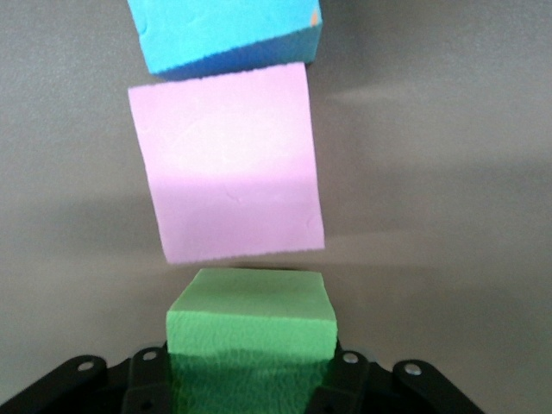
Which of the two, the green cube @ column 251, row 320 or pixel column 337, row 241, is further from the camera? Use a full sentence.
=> Depth comparison of the green cube @ column 251, row 320 and pixel column 337, row 241: the farther is pixel column 337, row 241.
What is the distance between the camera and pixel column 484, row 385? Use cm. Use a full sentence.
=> Pixel column 484, row 385 lies at roughly 19.2 centimetres from the camera.
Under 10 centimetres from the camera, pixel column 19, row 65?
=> no
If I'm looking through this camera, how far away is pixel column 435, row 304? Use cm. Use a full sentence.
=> The camera sees pixel column 435, row 304 at a depth of 18.1 centimetres.
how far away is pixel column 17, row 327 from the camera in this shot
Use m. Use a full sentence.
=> Along the camera's viewing axis, pixel column 17, row 327 is 0.199 metres out.
